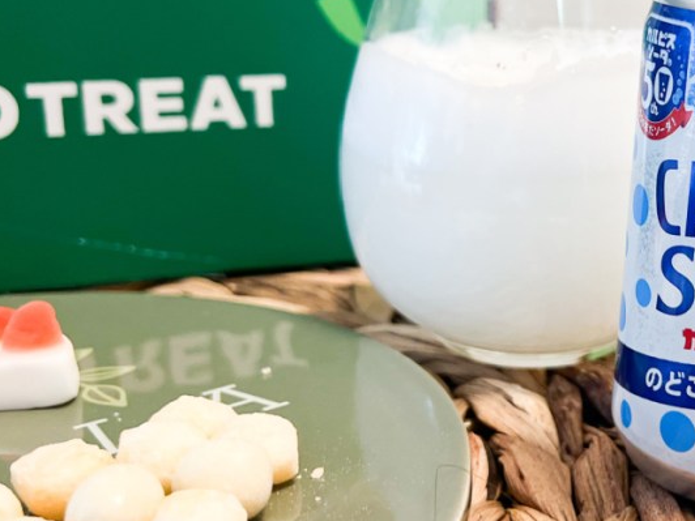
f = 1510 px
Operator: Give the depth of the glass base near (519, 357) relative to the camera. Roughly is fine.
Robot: about 34 centimetres
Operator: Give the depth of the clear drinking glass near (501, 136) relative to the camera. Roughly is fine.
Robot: about 32 centimetres
